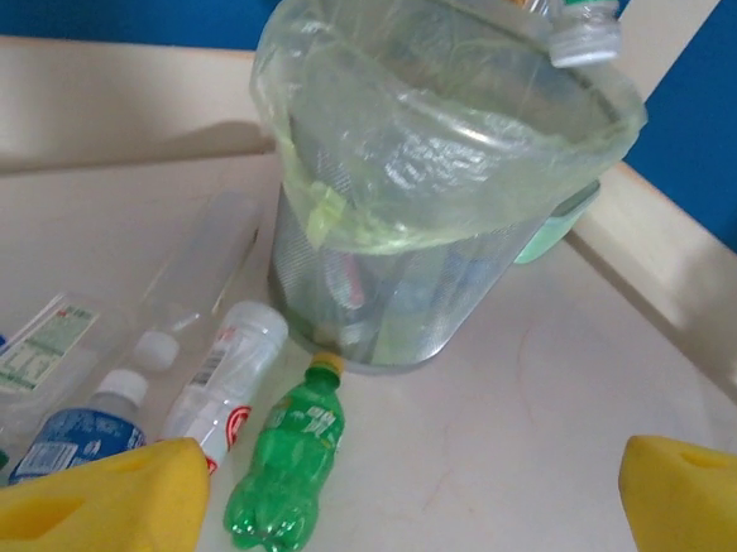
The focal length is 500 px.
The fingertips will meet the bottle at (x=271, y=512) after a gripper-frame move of 0.091 m to the left, 0.206 m down and 0.156 m forward.
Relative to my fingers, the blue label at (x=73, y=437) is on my left.
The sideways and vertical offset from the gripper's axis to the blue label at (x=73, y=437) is 0.206 m to the left and 0.147 m down.
